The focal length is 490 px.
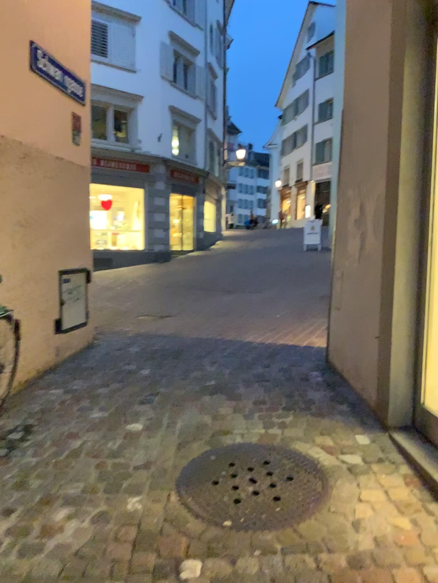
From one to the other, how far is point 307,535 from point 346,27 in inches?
114

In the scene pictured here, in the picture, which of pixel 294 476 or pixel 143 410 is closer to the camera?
pixel 294 476

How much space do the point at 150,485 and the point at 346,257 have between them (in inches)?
76.5

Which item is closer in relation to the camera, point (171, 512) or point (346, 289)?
point (171, 512)

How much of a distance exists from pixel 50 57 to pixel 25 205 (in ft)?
4.07

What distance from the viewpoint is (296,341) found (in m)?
4.49

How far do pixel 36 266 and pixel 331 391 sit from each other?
235 cm

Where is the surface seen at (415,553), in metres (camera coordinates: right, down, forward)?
(0.70, 0.96, 1.74)

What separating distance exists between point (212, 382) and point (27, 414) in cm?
126

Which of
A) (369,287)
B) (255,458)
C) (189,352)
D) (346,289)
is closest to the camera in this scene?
(255,458)

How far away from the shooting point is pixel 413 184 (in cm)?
254

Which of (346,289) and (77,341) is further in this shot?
(77,341)

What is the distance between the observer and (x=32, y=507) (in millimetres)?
2055

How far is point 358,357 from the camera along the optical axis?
3.16 m

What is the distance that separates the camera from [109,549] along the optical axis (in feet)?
5.94

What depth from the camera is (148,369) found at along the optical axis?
391 cm

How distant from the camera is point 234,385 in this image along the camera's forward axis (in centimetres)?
347

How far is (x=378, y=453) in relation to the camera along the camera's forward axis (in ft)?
8.09

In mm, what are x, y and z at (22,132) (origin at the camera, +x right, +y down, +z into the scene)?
(-1392, -1093, 3473)

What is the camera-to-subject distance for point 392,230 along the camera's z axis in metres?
2.61

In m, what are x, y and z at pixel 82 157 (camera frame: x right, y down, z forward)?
(-1.26, -1.19, 4.52)

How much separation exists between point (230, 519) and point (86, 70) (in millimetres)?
4270

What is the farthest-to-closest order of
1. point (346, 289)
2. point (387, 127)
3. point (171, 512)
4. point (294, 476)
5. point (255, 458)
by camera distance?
point (346, 289) → point (387, 127) → point (255, 458) → point (294, 476) → point (171, 512)
